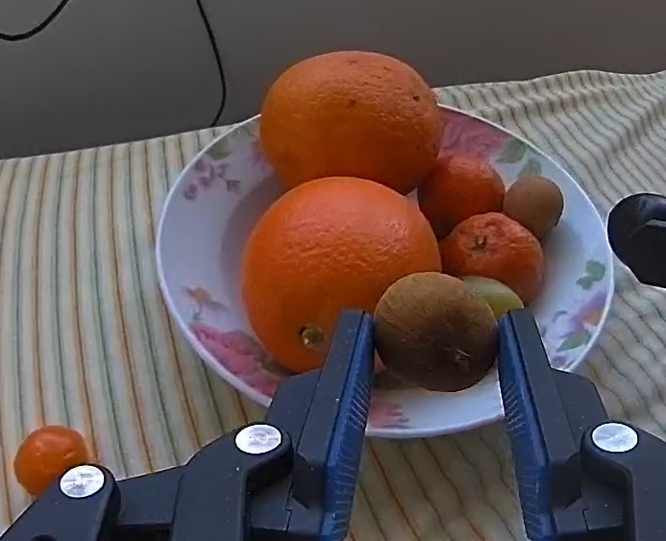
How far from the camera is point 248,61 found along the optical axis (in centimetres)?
49.7

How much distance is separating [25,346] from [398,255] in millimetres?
158

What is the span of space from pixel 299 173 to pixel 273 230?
49 mm

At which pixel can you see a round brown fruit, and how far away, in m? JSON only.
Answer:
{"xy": [436, 330], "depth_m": 0.116}

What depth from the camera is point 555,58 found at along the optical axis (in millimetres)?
590

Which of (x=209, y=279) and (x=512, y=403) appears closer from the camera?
(x=512, y=403)

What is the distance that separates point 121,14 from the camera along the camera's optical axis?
42.6 cm

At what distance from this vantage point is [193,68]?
484mm

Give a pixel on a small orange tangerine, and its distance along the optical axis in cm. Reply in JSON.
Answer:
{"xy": [52, 456], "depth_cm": 17.1}

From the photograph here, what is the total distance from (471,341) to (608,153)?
9.65 inches

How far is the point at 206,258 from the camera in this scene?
0.740 feet

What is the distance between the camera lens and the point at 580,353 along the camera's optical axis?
0.185m

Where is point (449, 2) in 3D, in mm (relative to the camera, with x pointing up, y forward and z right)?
(251, 505, 105)

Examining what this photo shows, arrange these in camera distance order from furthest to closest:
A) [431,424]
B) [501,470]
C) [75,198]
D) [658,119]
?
[658,119] > [75,198] > [501,470] > [431,424]

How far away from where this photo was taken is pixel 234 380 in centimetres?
17.8

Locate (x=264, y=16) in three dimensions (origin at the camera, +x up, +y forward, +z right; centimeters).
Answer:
(21.2, 46.8, -6.4)

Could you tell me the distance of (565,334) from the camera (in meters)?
0.198

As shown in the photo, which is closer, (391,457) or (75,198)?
(391,457)

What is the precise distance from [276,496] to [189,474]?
0.041ft
